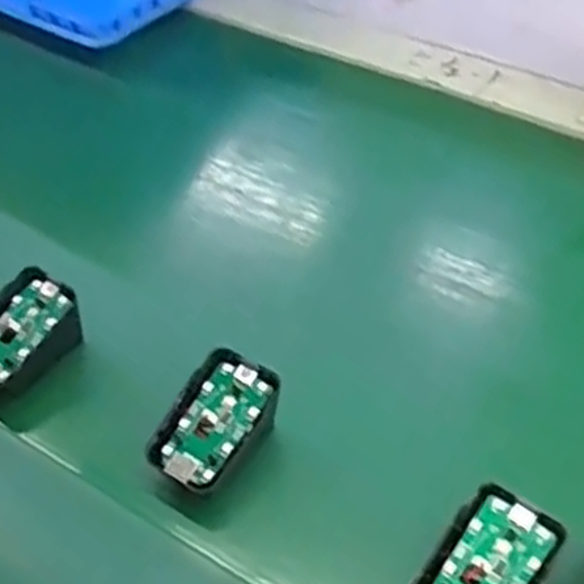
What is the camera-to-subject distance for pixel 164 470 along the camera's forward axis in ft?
1.425

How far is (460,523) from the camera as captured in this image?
396 mm

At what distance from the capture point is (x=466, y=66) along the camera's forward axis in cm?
70.5

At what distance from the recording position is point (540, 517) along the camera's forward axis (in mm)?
392

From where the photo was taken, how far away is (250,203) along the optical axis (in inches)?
23.53

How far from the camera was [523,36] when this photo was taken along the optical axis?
80.1 centimetres

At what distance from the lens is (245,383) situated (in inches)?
17.71
